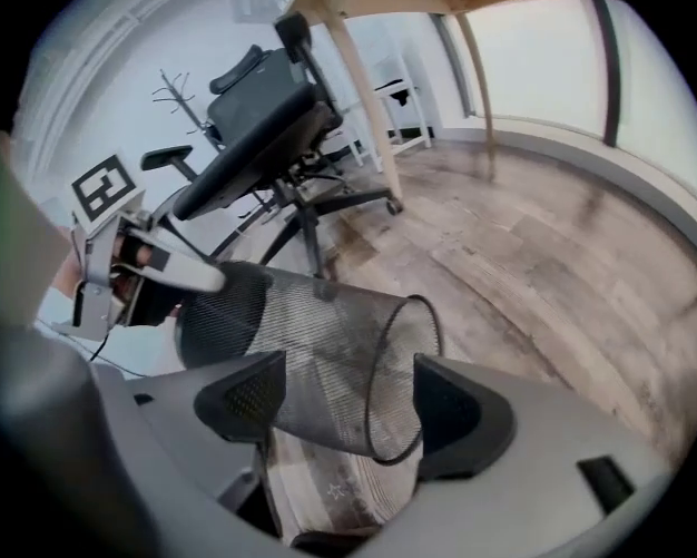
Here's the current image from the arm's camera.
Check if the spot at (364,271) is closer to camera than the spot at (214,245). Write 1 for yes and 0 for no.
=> 1
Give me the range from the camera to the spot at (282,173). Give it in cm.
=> around 46.5 cm
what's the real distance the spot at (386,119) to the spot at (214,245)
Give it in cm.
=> around 227.1 cm
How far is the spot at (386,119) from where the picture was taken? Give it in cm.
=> around 118.3 cm
